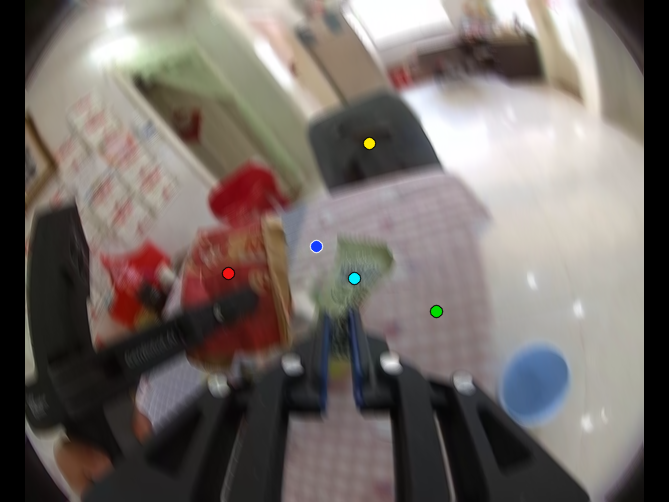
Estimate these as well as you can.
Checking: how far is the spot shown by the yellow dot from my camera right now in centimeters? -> Roughly 98.7 cm
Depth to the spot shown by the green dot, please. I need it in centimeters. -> Roughly 28.3 cm
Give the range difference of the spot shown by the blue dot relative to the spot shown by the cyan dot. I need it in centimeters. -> Roughly 35.7 cm
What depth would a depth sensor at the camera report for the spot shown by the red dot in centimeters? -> Roughly 16.3 cm
